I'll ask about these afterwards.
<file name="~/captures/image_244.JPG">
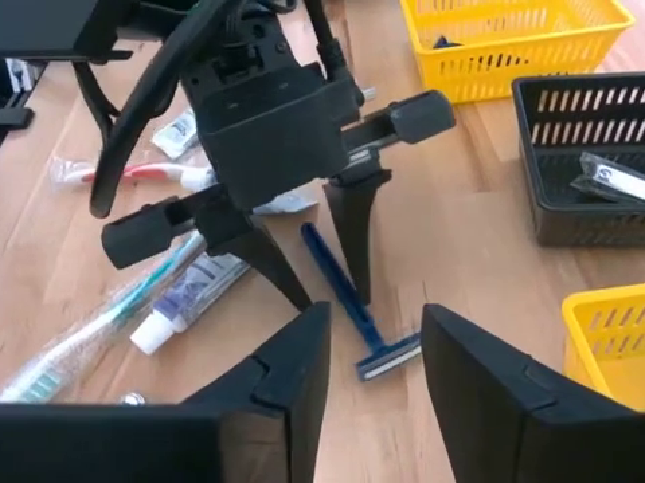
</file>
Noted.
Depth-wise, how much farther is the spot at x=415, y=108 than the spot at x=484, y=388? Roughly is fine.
About 147mm.
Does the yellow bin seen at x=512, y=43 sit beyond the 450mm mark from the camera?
no
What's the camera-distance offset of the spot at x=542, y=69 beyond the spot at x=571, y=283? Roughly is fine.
Roughly 77mm.
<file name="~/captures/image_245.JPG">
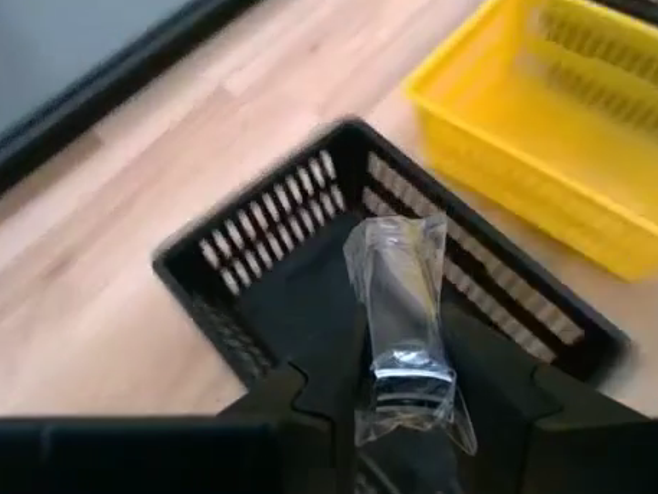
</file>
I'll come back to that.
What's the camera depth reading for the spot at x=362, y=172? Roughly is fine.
The spot at x=362, y=172 sits about 222mm away.
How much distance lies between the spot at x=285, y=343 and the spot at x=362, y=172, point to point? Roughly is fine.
Approximately 88mm.
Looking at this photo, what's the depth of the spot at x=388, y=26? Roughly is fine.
310mm, roughly.
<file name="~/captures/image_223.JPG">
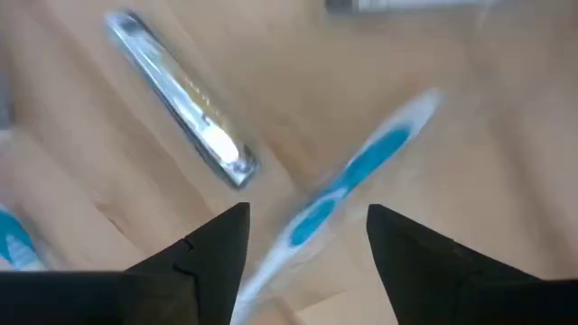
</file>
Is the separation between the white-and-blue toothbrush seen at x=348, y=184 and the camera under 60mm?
no
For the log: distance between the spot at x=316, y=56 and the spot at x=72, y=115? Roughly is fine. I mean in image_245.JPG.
Close to 150mm.
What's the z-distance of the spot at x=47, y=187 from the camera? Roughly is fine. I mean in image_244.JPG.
Roughly 371mm.
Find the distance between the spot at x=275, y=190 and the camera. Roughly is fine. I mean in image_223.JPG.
Depth: 137mm.
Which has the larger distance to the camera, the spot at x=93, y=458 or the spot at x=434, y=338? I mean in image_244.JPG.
The spot at x=434, y=338 is further away.
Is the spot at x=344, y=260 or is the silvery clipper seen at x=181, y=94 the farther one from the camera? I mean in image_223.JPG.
That's the spot at x=344, y=260.
